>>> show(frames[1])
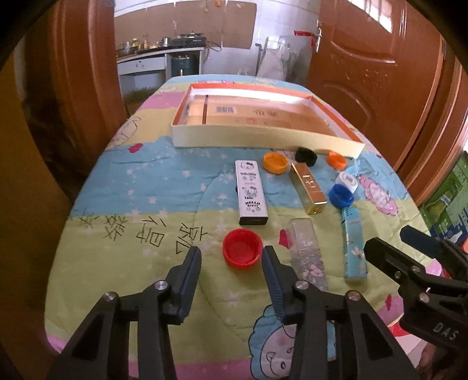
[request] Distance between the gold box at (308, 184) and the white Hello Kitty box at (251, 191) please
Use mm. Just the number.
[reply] 62
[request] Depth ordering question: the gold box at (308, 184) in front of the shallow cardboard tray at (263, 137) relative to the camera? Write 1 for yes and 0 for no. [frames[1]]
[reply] 1
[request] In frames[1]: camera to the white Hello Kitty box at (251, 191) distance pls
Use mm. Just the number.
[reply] 170
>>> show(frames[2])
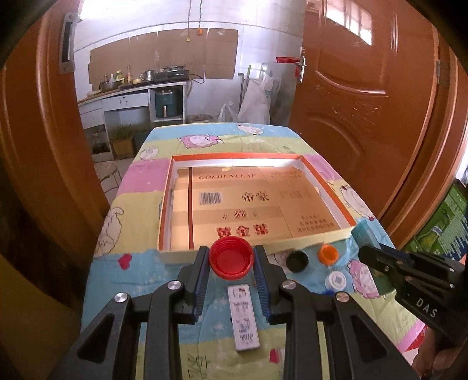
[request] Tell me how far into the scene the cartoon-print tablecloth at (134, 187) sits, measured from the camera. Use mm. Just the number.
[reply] 318
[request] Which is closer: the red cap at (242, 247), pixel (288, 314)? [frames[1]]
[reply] pixel (288, 314)
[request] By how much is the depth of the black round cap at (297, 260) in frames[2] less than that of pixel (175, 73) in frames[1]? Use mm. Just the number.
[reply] 1131
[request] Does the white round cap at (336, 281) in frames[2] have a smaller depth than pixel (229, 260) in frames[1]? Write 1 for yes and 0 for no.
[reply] 0
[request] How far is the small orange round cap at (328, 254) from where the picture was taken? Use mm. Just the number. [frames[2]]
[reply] 231
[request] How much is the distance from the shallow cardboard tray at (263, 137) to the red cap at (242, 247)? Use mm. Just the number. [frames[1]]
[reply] 148
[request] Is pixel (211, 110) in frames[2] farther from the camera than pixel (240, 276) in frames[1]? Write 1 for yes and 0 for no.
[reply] 1
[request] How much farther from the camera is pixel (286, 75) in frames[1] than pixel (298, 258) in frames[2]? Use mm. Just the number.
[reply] 1028
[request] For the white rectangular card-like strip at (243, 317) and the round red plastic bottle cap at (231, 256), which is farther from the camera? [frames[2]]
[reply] white rectangular card-like strip
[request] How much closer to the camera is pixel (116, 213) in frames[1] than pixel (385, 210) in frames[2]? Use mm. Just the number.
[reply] 353
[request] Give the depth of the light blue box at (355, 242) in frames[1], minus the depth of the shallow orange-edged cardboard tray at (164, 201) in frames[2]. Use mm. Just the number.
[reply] -119
